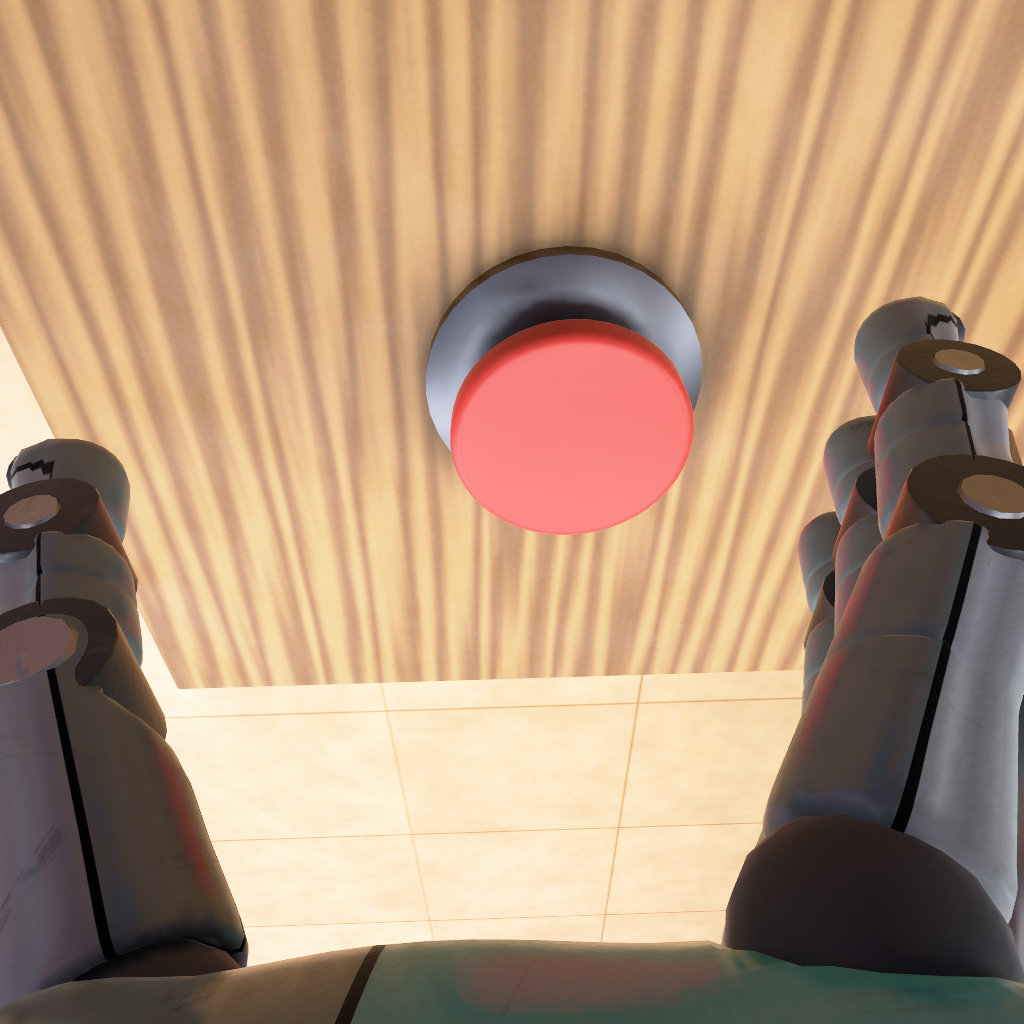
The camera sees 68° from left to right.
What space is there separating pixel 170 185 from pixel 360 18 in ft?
0.284

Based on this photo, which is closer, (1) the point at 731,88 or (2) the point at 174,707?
(1) the point at 731,88

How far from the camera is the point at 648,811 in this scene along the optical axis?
212.8 cm

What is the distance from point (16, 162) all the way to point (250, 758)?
6.155ft

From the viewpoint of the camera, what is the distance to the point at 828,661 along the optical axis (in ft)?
0.198

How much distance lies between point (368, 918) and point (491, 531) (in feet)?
8.551

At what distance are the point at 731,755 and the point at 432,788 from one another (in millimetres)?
794

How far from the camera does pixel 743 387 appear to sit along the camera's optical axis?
0.318 m

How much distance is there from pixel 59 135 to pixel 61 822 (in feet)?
0.865

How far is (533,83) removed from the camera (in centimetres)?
24.3

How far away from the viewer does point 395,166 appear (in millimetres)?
258

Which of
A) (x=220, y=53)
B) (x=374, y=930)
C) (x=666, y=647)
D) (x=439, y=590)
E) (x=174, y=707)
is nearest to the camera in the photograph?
(x=220, y=53)

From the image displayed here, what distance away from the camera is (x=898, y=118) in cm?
25.3

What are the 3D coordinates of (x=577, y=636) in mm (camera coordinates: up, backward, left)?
(-69, -418, -36)

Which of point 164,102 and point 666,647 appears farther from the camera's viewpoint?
point 666,647

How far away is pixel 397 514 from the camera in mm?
358

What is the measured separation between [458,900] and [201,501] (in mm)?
2473

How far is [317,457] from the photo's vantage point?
1.101 feet

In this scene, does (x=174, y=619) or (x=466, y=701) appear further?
(x=466, y=701)

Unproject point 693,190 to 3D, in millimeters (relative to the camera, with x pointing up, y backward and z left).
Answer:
(114, -266, -64)

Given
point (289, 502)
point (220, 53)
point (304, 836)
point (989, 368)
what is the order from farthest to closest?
point (304, 836) → point (289, 502) → point (220, 53) → point (989, 368)

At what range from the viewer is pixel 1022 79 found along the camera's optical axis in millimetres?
246

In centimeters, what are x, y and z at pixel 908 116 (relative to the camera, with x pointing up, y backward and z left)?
(13.3, -25.2, -13.3)
